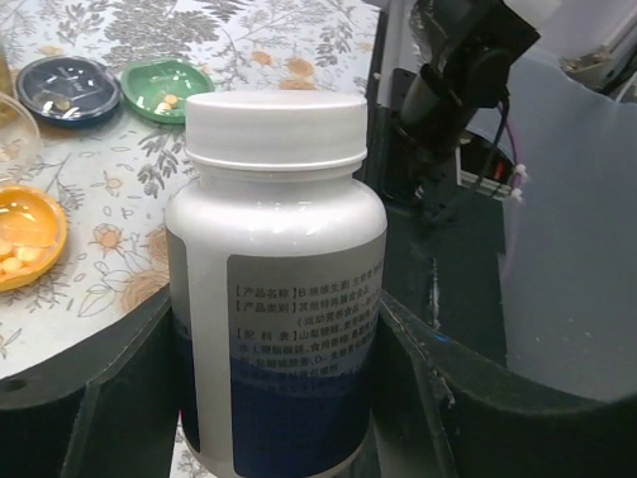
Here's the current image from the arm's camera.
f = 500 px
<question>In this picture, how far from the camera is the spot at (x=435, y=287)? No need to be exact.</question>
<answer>37 cm</answer>
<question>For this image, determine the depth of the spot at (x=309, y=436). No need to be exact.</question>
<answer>11 cm</answer>
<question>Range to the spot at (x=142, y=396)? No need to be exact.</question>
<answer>10 cm</answer>
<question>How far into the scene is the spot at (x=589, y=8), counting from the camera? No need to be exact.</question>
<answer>64 cm</answer>
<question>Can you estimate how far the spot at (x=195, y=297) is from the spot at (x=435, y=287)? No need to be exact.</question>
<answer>30 cm</answer>
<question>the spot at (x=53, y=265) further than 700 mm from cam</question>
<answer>no</answer>
